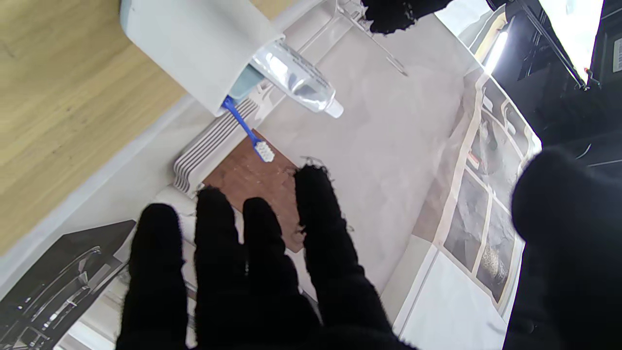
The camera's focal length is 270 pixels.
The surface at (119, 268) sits 46.2 cm from the camera.
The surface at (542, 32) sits 117.1 cm from the camera.
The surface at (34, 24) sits 17.0 cm from the camera.
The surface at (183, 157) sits 49.5 cm from the camera.
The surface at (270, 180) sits 57.9 cm from the camera.
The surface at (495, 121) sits 94.7 cm from the camera.
